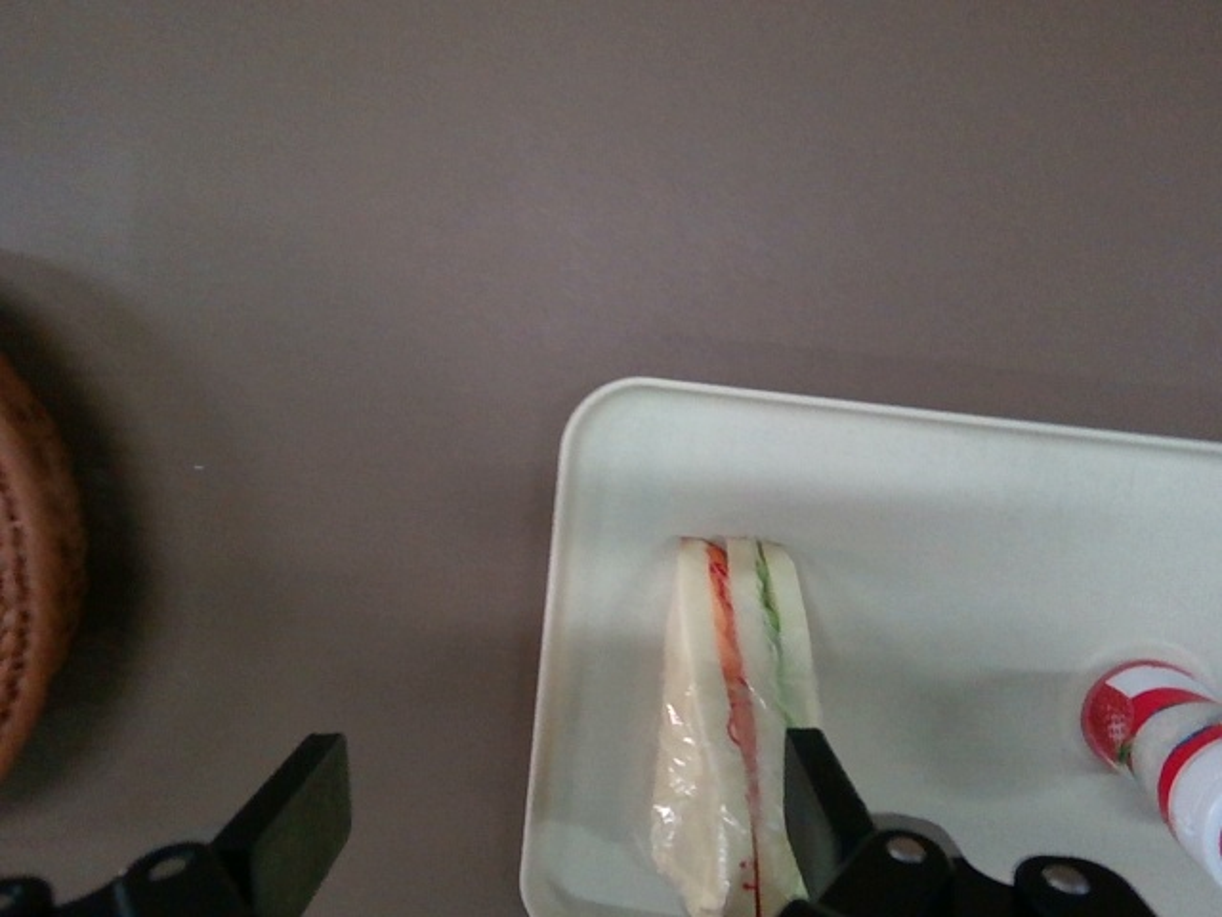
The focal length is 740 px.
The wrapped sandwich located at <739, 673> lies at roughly 28.2 cm from the camera.
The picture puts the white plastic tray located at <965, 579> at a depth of 30.8 cm.
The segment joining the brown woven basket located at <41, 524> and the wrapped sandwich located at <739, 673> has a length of 28.2 cm.
